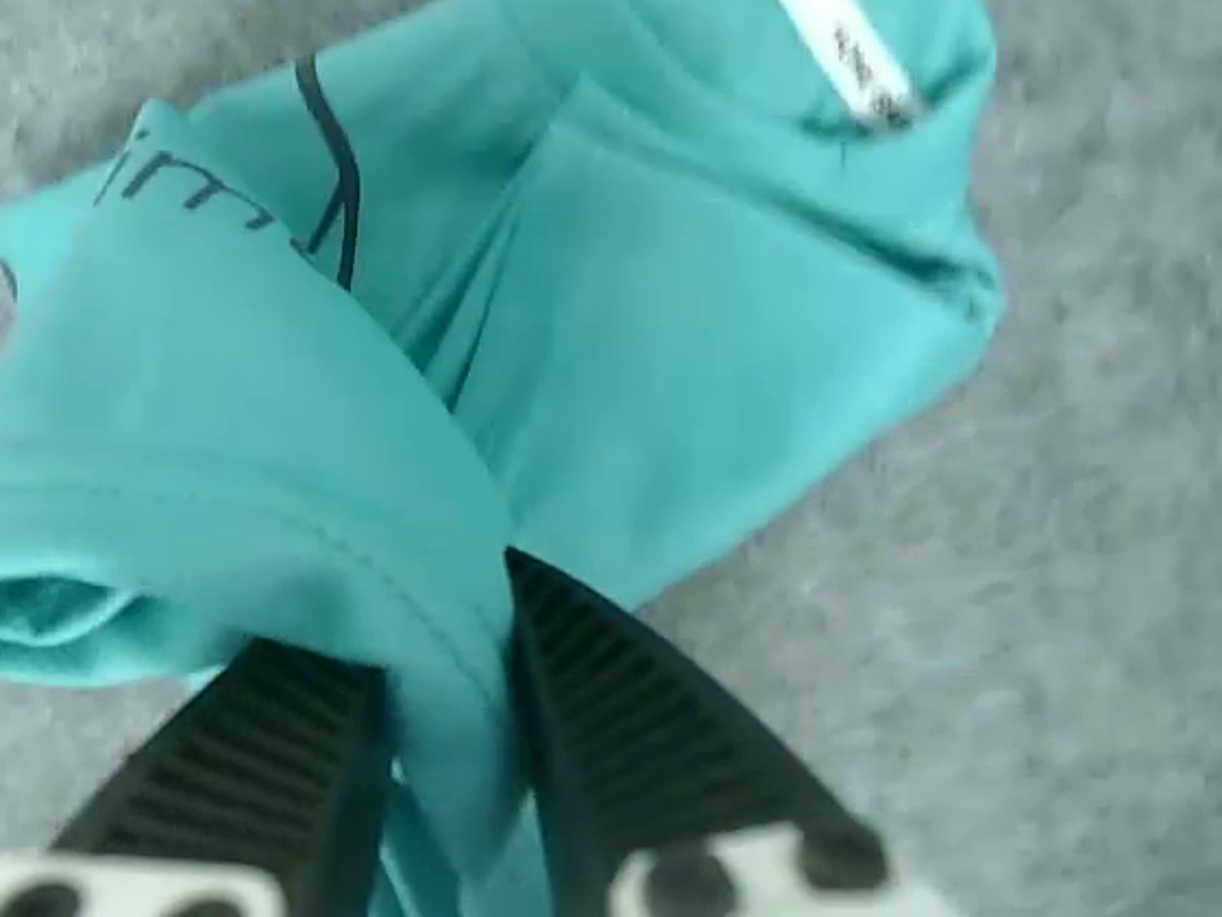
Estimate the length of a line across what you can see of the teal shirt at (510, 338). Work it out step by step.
Real size ≈ 14.1 cm
Edges: (205, 100), (753, 528)
Size in the image = √((753 − 205)² + (528 − 100)²) = 695 px
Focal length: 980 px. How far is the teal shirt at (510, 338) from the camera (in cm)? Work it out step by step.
Depth = focal length × real size / size in the image = 980 × 14.1 / 695 = 19.9 cm
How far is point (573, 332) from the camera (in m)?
0.194
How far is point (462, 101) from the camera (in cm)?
19.0
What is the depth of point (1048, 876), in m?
0.231
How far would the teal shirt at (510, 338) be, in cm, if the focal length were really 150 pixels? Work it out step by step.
Depth = focal length × real size / size in the image = 150 × 14.1 / 695 = 3.0 cm
